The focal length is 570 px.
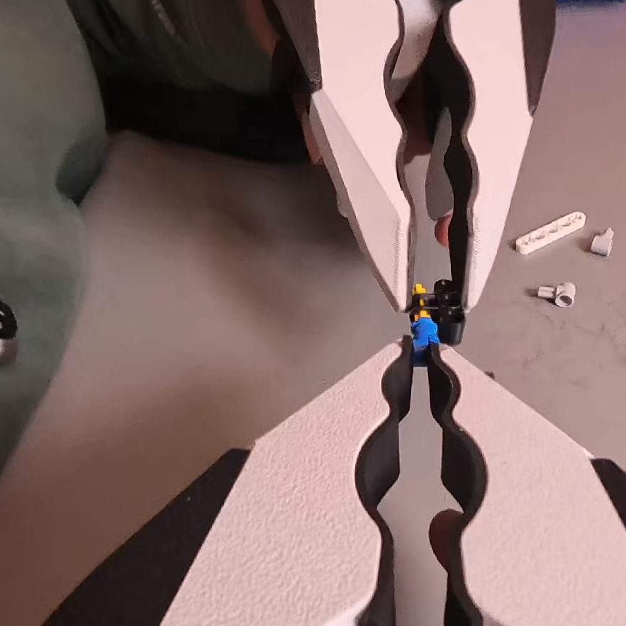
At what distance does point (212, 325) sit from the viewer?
263 millimetres

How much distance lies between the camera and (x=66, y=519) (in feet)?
0.676

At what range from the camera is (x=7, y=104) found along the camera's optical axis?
0.927 feet

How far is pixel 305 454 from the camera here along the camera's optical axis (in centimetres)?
9.5

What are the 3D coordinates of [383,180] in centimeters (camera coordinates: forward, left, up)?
(16.6, -2.2, 3.5)

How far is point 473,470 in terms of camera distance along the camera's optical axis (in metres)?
0.090

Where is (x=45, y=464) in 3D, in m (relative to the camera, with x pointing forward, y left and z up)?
(0.225, 0.093, -0.059)

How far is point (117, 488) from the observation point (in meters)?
0.210

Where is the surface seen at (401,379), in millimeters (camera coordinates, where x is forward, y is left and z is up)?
(118, -20, -15)

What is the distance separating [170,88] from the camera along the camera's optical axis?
377 mm

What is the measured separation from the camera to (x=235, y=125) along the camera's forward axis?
356 millimetres

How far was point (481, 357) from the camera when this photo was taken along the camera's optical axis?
21.8 cm
